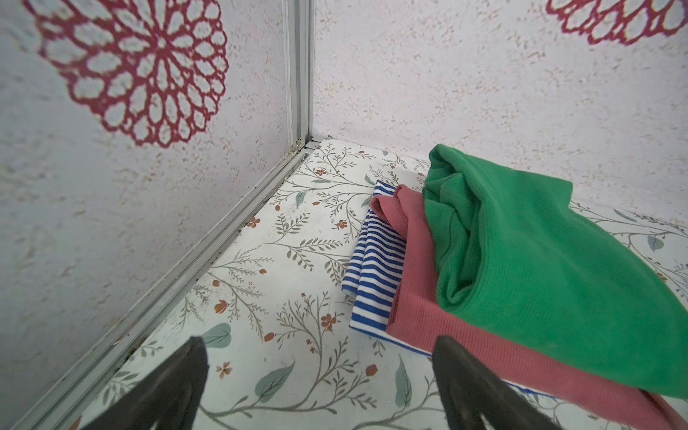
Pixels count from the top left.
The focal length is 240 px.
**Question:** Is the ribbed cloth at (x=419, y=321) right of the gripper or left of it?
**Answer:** right

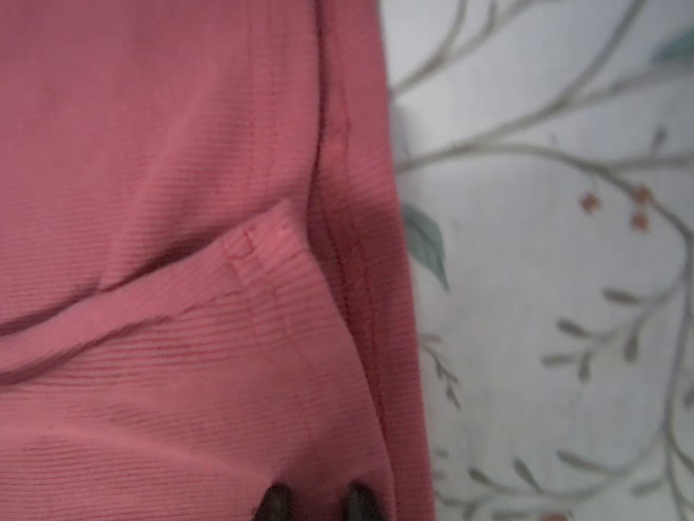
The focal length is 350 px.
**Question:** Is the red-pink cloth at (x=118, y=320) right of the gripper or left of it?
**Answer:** left

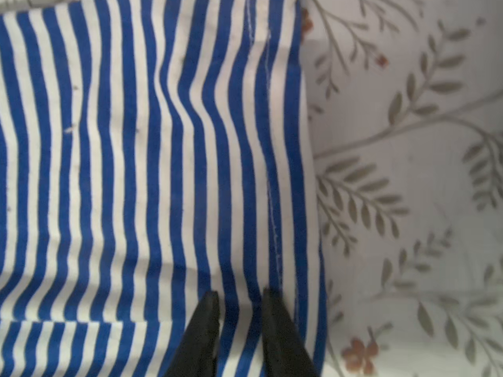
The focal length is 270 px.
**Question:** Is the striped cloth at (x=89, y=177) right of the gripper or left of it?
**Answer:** left

